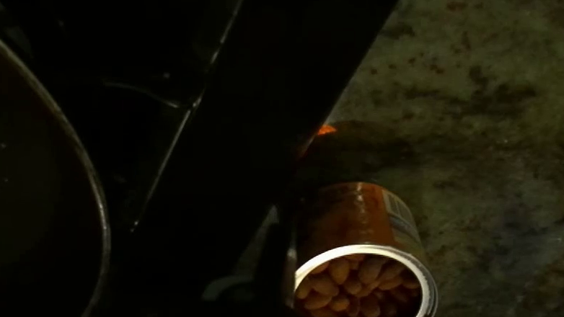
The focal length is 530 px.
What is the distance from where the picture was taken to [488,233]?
13.03 inches

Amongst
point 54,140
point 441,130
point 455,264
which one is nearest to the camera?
point 54,140

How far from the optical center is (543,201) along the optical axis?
1.042 feet

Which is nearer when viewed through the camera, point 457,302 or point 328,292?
point 328,292

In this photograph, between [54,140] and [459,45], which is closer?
[54,140]

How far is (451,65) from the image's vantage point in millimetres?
276

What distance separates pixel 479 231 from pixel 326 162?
0.375 feet

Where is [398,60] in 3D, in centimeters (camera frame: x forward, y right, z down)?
(27.6, 6.1, -5.1)

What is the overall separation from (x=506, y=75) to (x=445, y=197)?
8.2 centimetres

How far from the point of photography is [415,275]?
27.3 centimetres

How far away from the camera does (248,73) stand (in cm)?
27.6

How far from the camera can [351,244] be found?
0.256 metres

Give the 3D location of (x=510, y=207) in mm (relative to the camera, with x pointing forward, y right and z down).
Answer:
(320, 144, 31)

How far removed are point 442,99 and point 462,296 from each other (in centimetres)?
15.5

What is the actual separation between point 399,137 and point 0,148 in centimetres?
19.5

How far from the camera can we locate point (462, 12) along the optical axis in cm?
26.3

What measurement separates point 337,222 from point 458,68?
4.10 inches

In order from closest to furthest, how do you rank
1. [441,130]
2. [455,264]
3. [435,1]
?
1. [435,1]
2. [441,130]
3. [455,264]

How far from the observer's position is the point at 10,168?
0.791ft

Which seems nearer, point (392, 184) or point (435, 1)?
point (435, 1)

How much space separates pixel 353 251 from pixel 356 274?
3.3 centimetres

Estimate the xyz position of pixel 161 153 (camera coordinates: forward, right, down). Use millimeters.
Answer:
(271, -59, -2)

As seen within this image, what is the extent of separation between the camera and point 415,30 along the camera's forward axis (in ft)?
0.879
